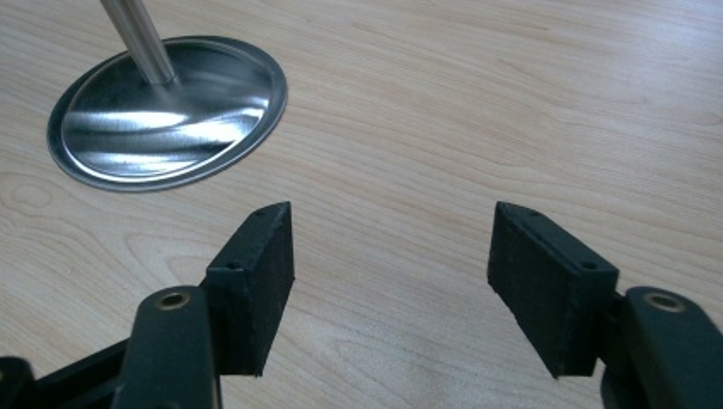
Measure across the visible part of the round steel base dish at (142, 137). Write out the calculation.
True size ≈ 14.3 cm
Edge pixels: (49, 149), (283, 80)
Apparent size = √((283 − 49)² + (149 − 80)²) = 244 px
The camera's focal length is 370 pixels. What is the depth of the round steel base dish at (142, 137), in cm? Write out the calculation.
Distance from the camera = focal length × true size ÷ apparent size = 370 × 14.3 ÷ 244 = 21.7 cm
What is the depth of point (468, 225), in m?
0.185
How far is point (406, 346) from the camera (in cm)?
15.2
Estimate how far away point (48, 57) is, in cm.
27.0
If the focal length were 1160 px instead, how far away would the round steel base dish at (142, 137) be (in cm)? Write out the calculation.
Distance from the camera = focal length × true size ÷ apparent size = 1160 × 14.3 ÷ 244 = 68.0 cm
